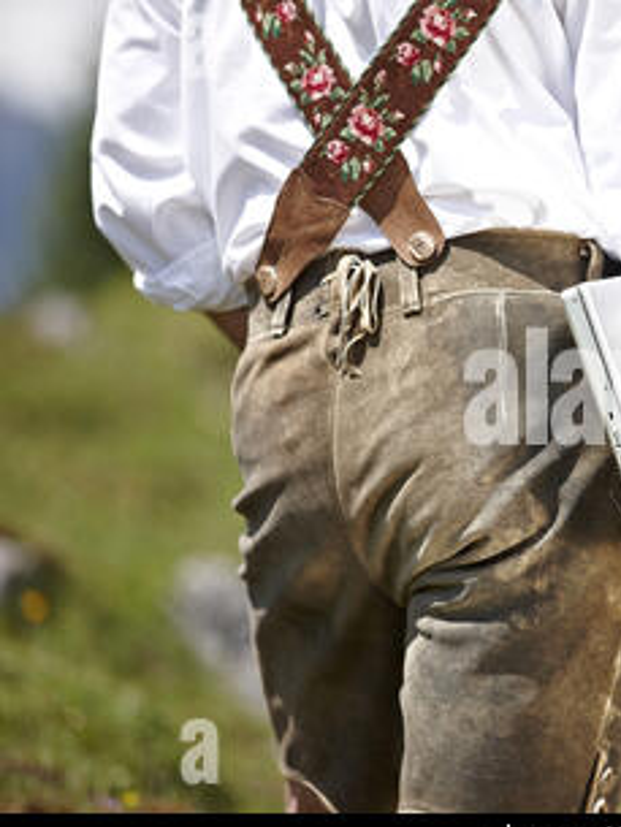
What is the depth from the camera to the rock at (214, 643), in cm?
1406.4
